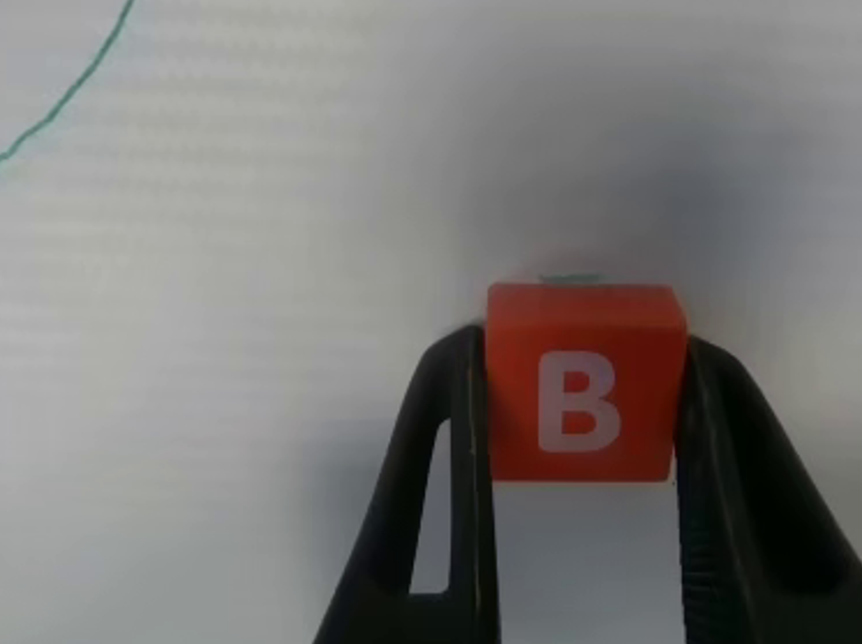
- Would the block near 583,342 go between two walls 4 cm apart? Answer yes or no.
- yes
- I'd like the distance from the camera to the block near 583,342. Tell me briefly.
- 11.0 cm from the camera.
